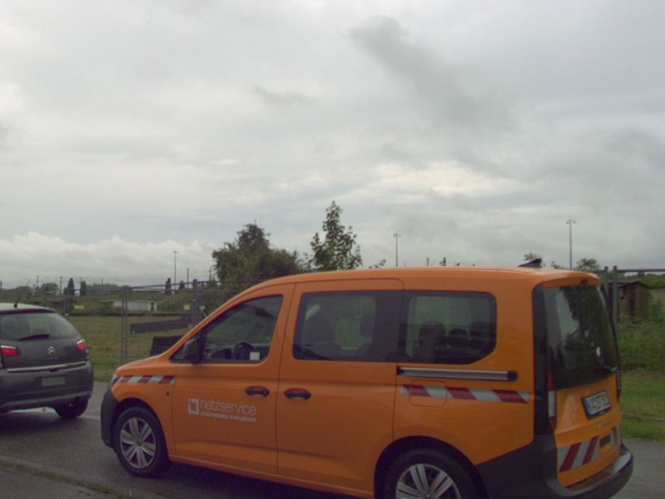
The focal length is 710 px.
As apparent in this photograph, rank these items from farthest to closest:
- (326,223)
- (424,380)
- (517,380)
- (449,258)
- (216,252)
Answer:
(216,252), (326,223), (449,258), (424,380), (517,380)

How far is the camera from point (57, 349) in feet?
26.7

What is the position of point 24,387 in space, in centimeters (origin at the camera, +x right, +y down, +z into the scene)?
(-353, 154, 766)

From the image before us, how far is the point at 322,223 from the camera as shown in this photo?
2498cm

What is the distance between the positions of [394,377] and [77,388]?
5073 mm

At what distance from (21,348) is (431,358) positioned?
17.4 ft

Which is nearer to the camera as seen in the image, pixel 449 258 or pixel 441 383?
pixel 441 383

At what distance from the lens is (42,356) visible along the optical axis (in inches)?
311

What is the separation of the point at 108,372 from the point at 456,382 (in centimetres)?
299

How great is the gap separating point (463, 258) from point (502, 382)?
100cm

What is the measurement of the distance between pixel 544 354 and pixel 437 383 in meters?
0.64

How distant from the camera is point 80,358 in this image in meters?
8.47

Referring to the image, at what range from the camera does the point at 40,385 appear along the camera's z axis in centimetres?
778

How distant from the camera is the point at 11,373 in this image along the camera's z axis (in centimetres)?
757

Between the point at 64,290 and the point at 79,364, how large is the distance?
10473 millimetres

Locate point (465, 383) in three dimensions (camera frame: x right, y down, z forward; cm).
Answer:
(79, 79, 446)

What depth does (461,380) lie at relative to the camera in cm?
449

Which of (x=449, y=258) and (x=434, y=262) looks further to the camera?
(x=449, y=258)

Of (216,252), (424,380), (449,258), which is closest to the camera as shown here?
(424,380)

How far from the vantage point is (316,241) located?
24.2m

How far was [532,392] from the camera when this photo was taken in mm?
4277

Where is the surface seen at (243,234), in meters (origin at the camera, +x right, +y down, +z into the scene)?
(-7.64, -1.26, 60.45)

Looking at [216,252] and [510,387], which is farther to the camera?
[216,252]
